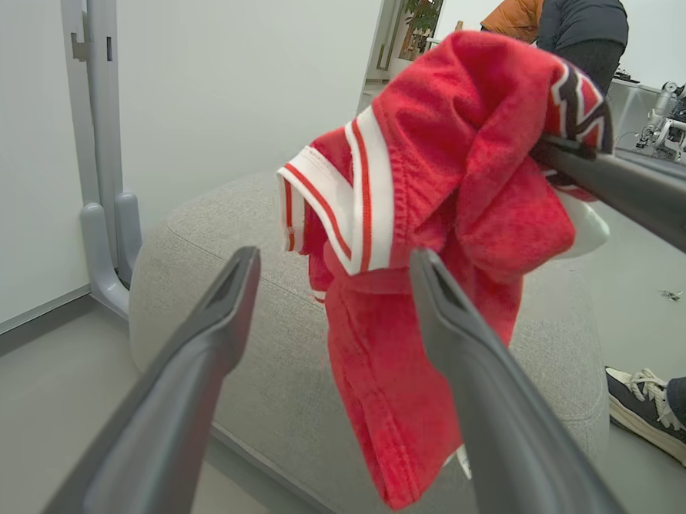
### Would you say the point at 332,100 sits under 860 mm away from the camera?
no

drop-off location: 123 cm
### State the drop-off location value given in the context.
123 cm

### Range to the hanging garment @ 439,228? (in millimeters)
154 mm

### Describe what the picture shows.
A red garment with white striped trim hangs from a dark gripper in front of a rounded grey upholstered seat, with two gripper fingers in the foreground and parts of people in the background.

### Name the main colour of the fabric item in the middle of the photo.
Red

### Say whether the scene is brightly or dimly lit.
Brightly lit

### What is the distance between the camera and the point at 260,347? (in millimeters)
380 mm

